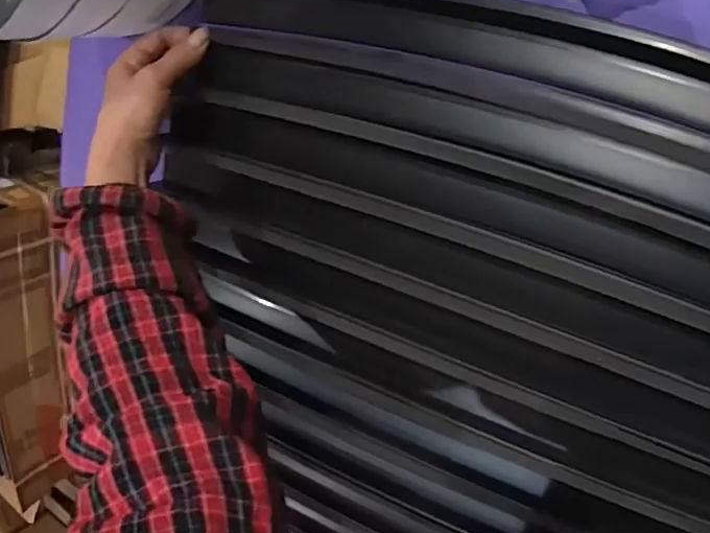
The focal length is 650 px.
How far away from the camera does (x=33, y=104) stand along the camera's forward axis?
1.500 metres

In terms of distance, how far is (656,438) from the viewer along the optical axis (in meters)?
0.310

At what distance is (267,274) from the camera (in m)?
0.437

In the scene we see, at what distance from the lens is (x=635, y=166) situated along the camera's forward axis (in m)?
0.289

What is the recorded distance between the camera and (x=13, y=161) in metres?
1.639

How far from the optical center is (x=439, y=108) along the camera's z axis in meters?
0.342

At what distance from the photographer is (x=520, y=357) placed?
0.348 meters

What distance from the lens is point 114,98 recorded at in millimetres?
393

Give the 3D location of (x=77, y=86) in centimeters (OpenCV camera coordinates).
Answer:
(-26.1, -16.8, 53.7)

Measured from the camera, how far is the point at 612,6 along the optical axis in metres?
0.289
